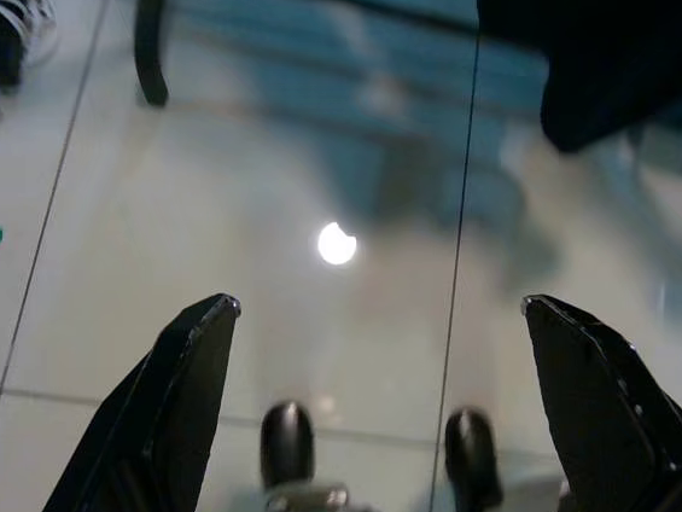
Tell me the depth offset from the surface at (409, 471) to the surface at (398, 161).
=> about 0.110 m
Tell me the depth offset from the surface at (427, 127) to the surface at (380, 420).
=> about -0.117 m
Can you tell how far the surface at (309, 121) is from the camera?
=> about 0.789 m
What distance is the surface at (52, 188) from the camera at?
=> about 0.693 m
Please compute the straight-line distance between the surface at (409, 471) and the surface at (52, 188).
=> about 0.639 m
